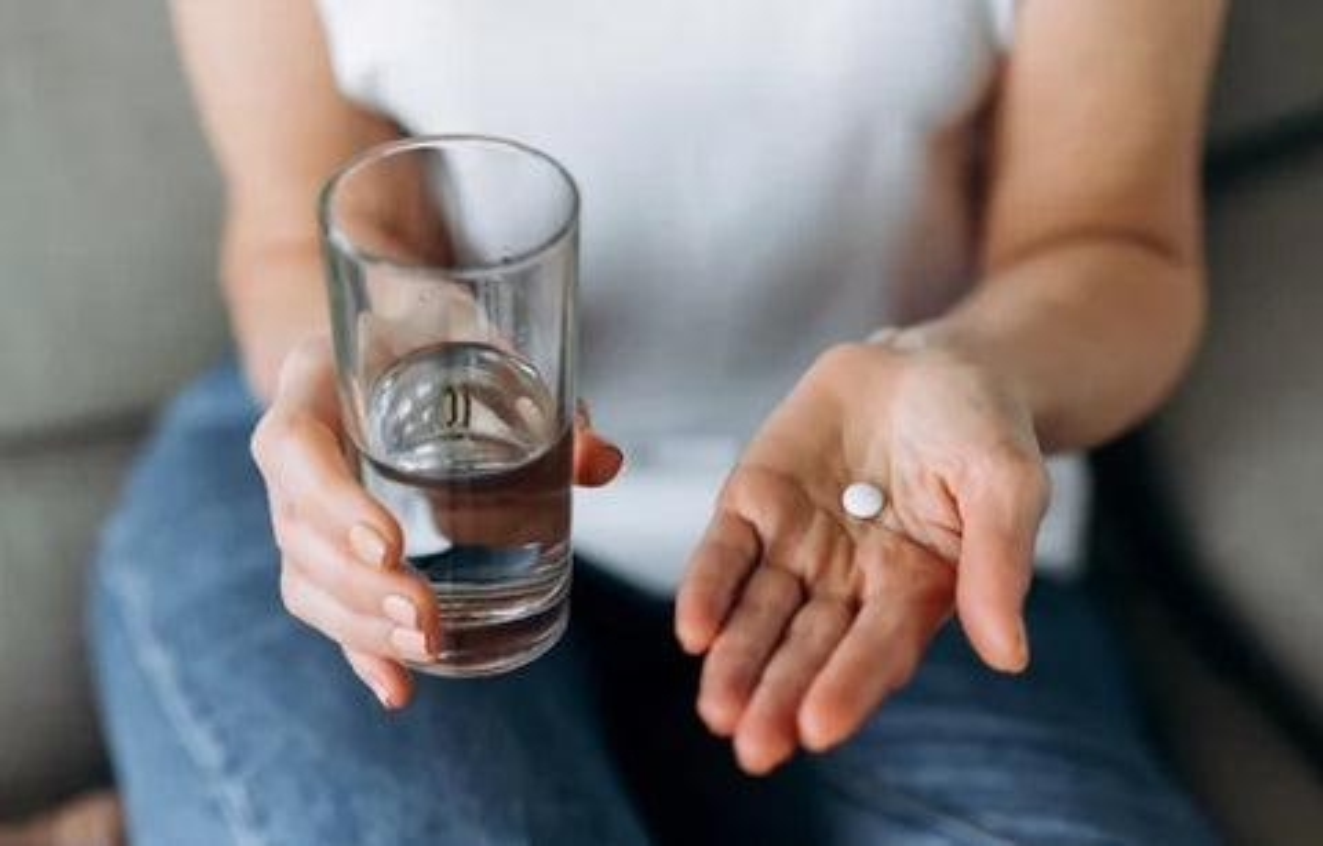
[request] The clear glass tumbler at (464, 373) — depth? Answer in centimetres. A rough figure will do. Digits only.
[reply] 83
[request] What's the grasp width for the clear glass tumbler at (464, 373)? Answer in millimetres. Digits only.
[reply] 59
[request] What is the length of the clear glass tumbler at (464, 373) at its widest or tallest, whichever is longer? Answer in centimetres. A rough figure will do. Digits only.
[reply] 14
